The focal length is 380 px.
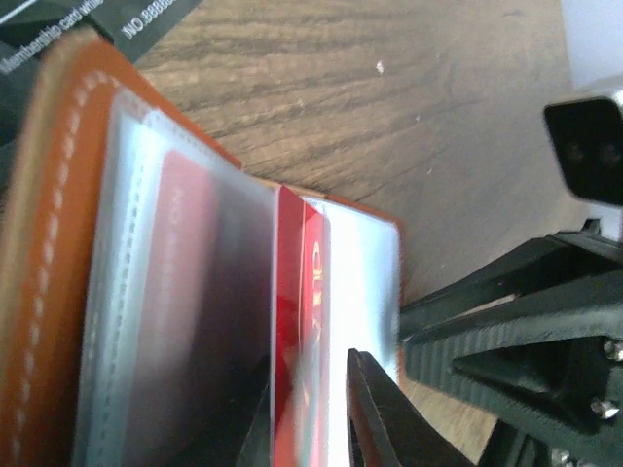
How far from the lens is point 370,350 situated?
138mm

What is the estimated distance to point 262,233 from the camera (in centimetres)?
10.7

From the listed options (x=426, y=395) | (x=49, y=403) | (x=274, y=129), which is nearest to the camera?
(x=49, y=403)

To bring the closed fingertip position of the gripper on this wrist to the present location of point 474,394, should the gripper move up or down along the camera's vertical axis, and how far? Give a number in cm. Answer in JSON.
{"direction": "down", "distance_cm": 2.0}

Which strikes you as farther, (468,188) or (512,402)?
(468,188)

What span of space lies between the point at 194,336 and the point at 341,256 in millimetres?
58

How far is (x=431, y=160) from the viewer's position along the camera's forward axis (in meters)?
0.199

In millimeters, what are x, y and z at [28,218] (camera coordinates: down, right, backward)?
(-3, -46, -60)

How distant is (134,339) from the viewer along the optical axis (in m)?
0.070

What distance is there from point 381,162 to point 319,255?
7.7cm

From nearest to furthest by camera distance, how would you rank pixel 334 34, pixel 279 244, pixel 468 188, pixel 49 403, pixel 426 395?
pixel 49 403 < pixel 279 244 < pixel 334 34 < pixel 426 395 < pixel 468 188

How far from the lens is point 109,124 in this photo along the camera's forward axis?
72 millimetres

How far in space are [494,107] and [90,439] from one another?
11.52 inches

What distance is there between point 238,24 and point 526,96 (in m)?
0.302

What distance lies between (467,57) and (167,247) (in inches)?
9.31

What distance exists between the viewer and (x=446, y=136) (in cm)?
21.3

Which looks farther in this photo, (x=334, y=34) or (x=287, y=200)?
(x=334, y=34)

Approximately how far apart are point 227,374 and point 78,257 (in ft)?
0.149

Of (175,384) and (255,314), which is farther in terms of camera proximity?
(255,314)

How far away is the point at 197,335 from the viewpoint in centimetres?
8.5

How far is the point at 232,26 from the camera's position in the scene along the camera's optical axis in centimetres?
11.4

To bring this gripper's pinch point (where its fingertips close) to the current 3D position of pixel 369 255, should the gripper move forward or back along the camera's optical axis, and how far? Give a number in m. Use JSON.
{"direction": "forward", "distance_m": 0.046}

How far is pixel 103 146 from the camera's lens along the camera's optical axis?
0.071 m

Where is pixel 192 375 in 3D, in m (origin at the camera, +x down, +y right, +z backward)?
(0.030, -0.027, -0.083)

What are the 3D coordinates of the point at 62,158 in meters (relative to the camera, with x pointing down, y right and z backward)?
(-0.013, -0.043, -0.064)

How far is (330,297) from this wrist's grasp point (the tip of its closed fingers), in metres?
0.031

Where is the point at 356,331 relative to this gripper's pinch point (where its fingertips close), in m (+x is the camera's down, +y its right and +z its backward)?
(-0.002, 0.014, -0.037)
